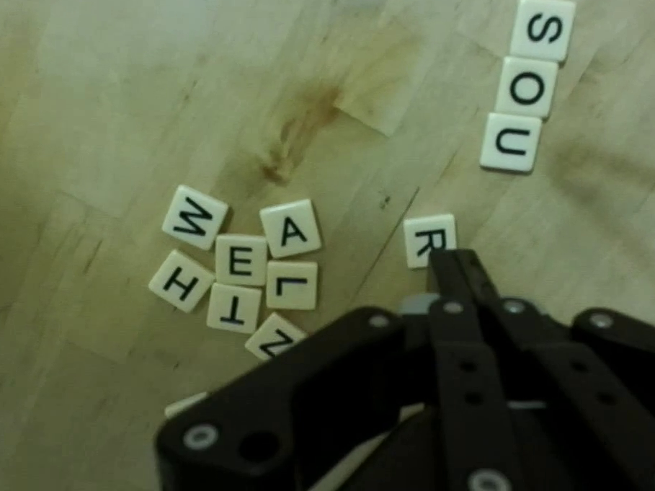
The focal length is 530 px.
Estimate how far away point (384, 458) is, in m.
0.084
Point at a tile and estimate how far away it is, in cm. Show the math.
Position in the image: (287, 219)
Endpoints: (265, 234), (316, 223)
Apparent span = √((316 − 265)² + (234 − 223)²) = 52 px
Actual span ≈ 1.9 cm
Distance from the camera = focal length × actual span ÷ apparent span = 530 × 1.9 ÷ 52 = 19.4 cm
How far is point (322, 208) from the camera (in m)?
0.193
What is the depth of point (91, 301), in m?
0.202
